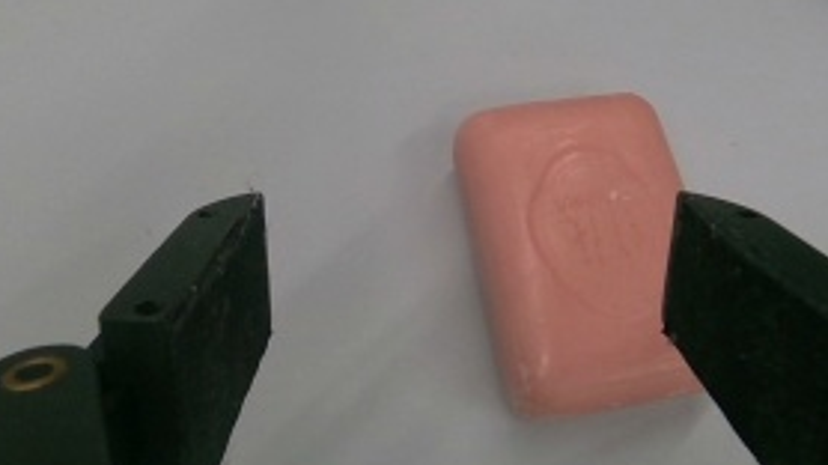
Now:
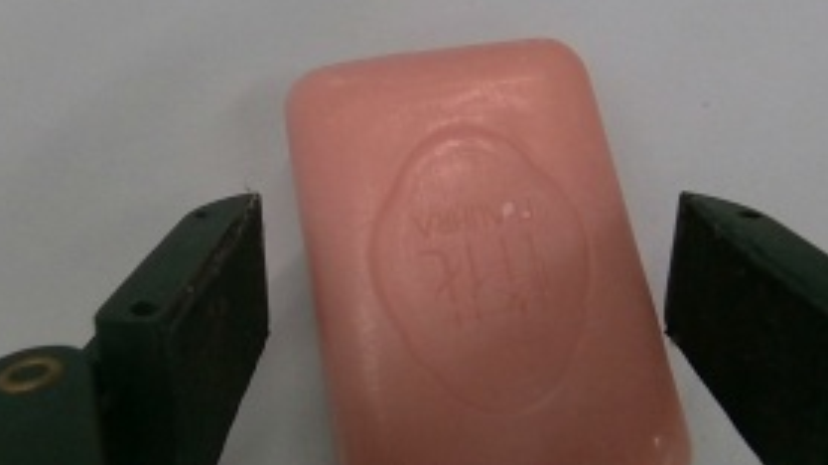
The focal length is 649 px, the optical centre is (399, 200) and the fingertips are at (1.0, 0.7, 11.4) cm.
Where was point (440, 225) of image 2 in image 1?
[571, 204]
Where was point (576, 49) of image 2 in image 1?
[647, 99]
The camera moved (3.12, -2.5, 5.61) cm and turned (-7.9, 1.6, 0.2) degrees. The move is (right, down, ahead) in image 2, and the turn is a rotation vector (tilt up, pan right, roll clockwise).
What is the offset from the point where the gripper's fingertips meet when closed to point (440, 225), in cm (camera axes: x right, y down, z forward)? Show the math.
Match in image 1: (571, 204)
Lens distortion: small
Corrected for the turn = (571, 204) rotated by (7.9, -1.6, -0.2) degrees = (553, 114)
Shift in x = 553 - 440 = 113 px
Pixels from centre = 553 - 399 = 154 px
Depth = (focal length * move right - pixels from centre * move ahead) / shift = (649 * 3.12 - 154 * 5.61) / 113 = (2024.88 - 863.94) / 113 = 1160.94 / 113 = 10.3 cm
Right of the camera = (x - centre x) * depth / focal length = (440 - 399) * 10.3 / 649 = 0.7 cm
Down from the camera = (y - centre y) * depth / focal length = (225 - 200) * 10.3 / 649 = 0.4 cm
Offset = (right, down, depth) - fingertips = (0.7, 0.4, 10.3) - (1.0, 0.7, 11.4) = (-0.3, -0.3, -1.1) cm
Between the fingers? yes
